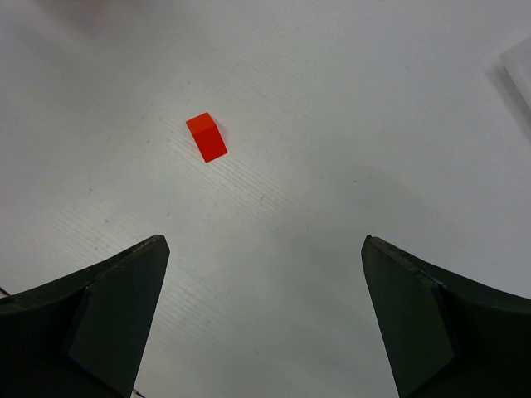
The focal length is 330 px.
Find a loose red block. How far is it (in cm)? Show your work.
Position in the image: (207, 137)
Edge pixels: (197, 116), (217, 157)
Size in the image = sqrt((217 - 197)^2 + (157 - 116)^2) = 46 px
Physical size: about 4.6 cm
Distance from the camera = focal length * physical size / size in the image = 330 * 4.6 / 46 = 33.0 cm
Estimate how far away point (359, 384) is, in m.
0.31
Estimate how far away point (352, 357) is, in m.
0.32
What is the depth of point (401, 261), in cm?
10.6
